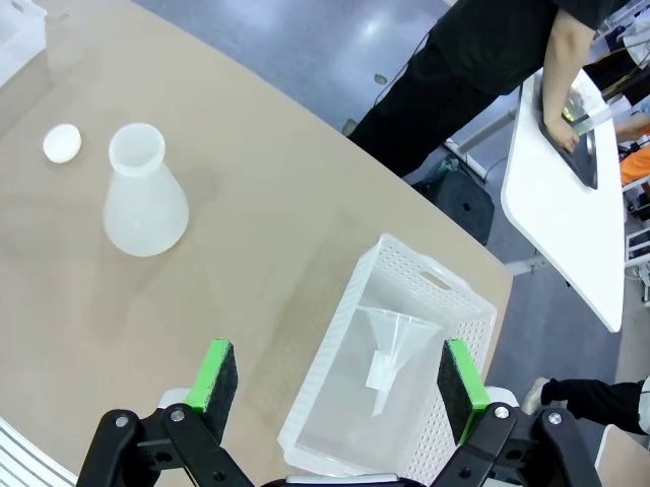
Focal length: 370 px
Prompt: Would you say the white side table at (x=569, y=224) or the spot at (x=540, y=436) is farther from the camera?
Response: The white side table at (x=569, y=224).

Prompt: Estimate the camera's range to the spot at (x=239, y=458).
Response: 37.4 centimetres.

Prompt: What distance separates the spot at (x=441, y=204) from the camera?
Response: 121.6 centimetres.

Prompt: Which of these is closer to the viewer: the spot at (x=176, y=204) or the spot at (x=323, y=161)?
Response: The spot at (x=176, y=204).

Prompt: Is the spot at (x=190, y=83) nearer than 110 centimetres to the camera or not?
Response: Yep.

